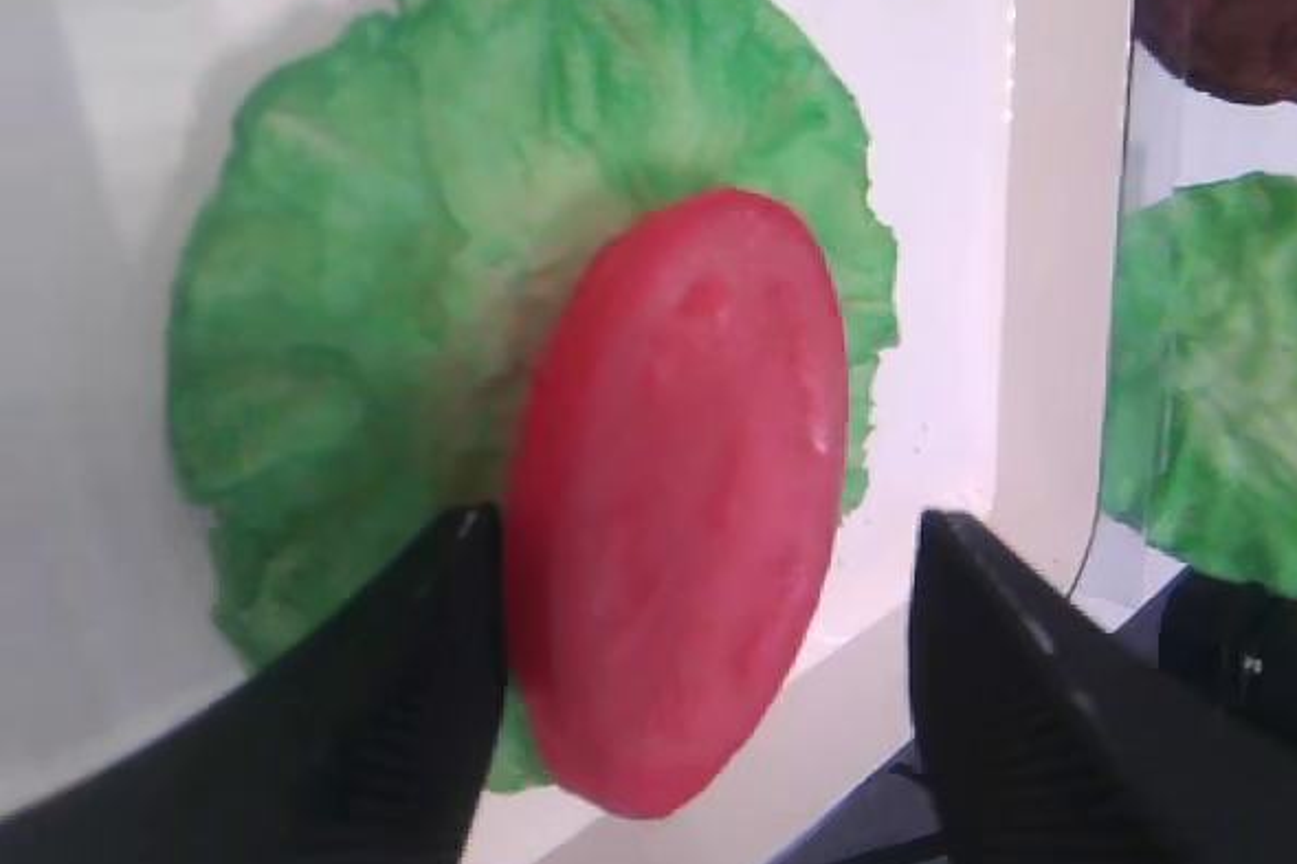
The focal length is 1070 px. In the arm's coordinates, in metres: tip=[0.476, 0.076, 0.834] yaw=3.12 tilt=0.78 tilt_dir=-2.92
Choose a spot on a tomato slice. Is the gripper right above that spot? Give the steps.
Tomato slice: pixel (684, 486)
Going straight down, the gripper lands at: (666, 531)
Gap right in the picture ≈ 0.004 m
Gap up in the picture ≈ 0.004 m
Picture right, in the arm's axes = (cos(yaw), sin(yaw)) = (cos(3.12), sin(3.12)) = (-1.000, 0.022)
Picture up, in the arm's axes = (-sin(yaw), cos(yaw)) = (-0.022, -1.000)
Move = gap right · picture right + gap up · picture up = 0.004 · (-1.000, 0.022) + 0.004 · (-0.022, -1.000) = (-0.004, -0.004) m
New position = tip + move = (0.476, 0.076) + (-0.004, -0.004) = (0.472, 0.072) m
Distance to move = √((-0.004)² + (-0.004)²) = 0.006 m
Lined up (within 0.02 m)? 0.006 < 0.02, so yes
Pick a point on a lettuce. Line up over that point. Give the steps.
Lettuce: pixel (440, 245)
Going straight down, the gripper lands at: (666, 531)
Gap right in the picture ≈ -0.013 m
Gap up in the picture ≈ 0.033 m
Picture right, in the arm's axes = (cos(yaw), sin(yaw)) = (cos(3.12), sin(3.12)) = (-1.000, 0.022)
Picture up, in the arm's axes = (-sin(yaw), cos(yaw)) = (-0.022, -1.000)
Move = gap right · picture right + gap up · picture up = -0.013 · (-1.000, 0.022) + 0.033 · (-0.022, -1.000) = (0.012, -0.033) m
New position = tip + move = (0.476, 0.076) + (0.012, -0.033) = (0.488, 0.043) m
Distance to move = √(0.012² + (-0.033)²) = 0.035 m
Lined up already (within 0.02 m)? 0.035 ≥ 0.02, so no
